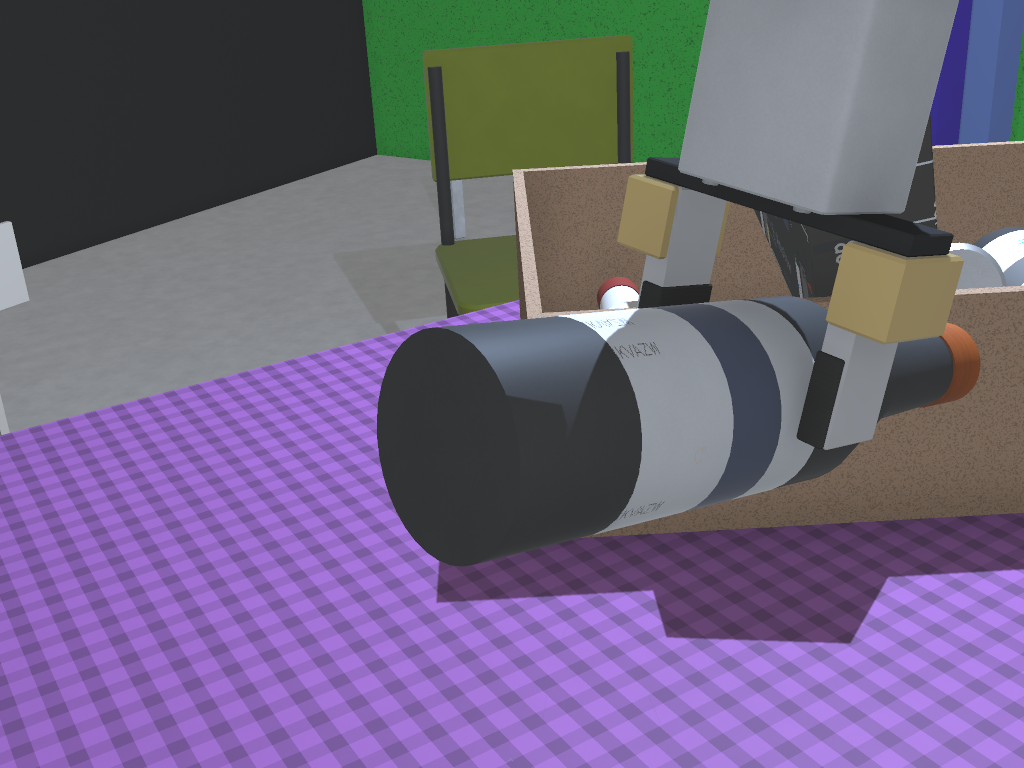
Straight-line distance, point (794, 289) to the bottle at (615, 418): forty centimetres.
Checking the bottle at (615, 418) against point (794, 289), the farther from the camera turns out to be point (794, 289).
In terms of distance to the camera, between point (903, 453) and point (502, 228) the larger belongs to point (502, 228).
